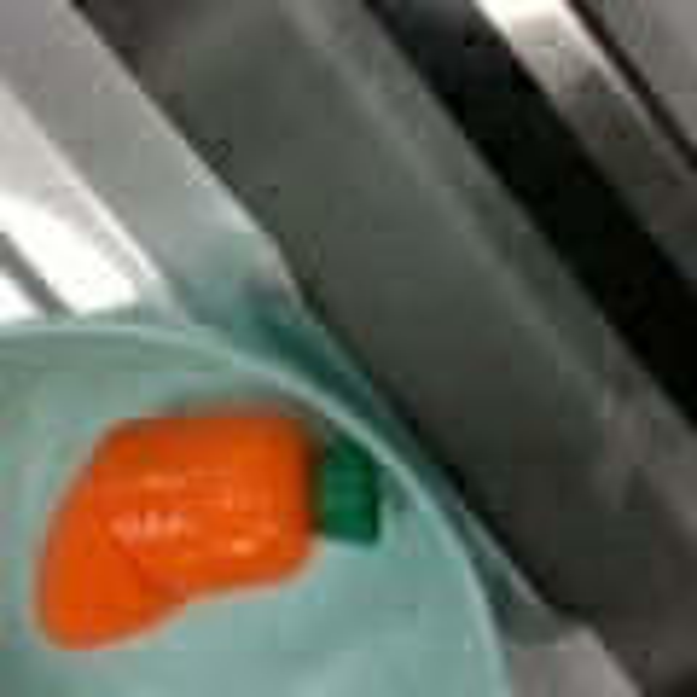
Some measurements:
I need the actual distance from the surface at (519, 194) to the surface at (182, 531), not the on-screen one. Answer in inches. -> 3.6 in
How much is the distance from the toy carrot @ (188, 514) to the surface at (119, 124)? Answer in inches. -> 3.1 in
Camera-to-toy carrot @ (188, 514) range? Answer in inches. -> 6.2 in
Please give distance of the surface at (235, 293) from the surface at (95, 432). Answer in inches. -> 1.7 in
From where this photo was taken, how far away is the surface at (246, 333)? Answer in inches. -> 6.9 in
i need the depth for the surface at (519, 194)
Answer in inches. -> 6.9 in
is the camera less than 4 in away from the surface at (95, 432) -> no
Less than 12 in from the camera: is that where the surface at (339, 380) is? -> yes
